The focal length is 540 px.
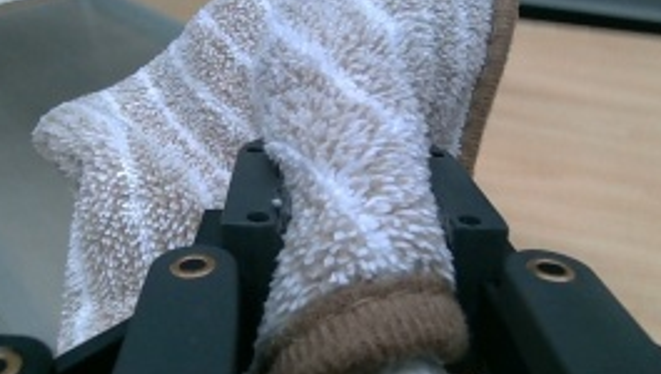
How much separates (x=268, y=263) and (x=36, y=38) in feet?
1.58

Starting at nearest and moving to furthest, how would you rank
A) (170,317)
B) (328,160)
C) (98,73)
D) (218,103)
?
(170,317) → (328,160) → (218,103) → (98,73)

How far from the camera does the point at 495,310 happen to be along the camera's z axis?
74mm

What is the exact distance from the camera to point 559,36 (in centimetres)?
48.0

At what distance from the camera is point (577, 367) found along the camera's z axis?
0.06m

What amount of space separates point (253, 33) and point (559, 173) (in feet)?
0.81

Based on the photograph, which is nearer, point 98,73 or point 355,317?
point 355,317

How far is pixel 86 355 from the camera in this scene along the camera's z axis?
0.220 ft

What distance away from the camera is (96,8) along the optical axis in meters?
0.52

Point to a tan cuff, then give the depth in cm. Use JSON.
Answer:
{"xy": [360, 337], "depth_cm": 6.6}

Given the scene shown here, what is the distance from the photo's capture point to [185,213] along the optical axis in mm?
105

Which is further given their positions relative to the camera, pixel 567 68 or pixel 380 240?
pixel 567 68

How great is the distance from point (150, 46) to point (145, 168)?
0.38m

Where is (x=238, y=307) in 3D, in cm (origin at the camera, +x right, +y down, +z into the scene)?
(-1.1, 1.5, 6.6)

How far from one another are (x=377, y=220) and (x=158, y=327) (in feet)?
0.11

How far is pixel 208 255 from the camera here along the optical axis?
75mm

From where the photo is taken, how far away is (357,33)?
106mm

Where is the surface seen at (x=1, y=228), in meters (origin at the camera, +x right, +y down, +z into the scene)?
(-0.172, 0.022, 0.272)
